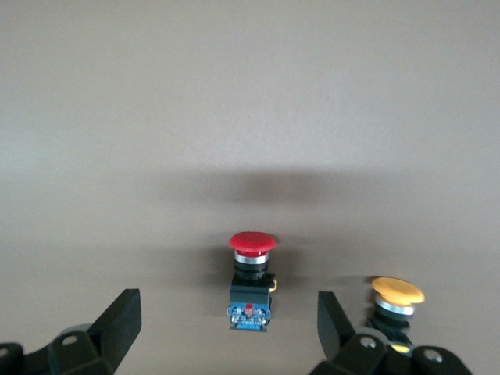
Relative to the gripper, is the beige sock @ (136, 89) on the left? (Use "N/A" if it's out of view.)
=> N/A
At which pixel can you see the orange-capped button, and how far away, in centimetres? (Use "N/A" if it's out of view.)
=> (394, 297), 24.1 cm
